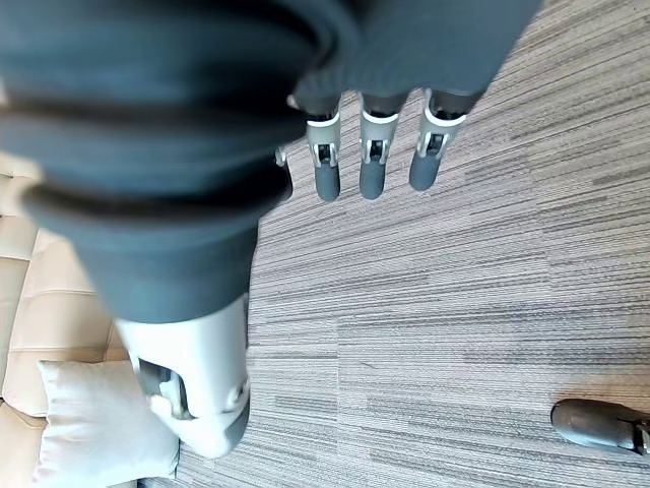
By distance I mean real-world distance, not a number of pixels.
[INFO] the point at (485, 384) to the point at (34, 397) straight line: 128.3 cm
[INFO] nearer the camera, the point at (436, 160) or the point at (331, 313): the point at (436, 160)
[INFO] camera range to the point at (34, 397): 100.3 cm
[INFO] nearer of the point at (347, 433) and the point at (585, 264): the point at (585, 264)
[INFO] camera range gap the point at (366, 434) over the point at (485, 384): 12.1 cm
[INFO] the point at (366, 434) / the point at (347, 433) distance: 4.8 cm
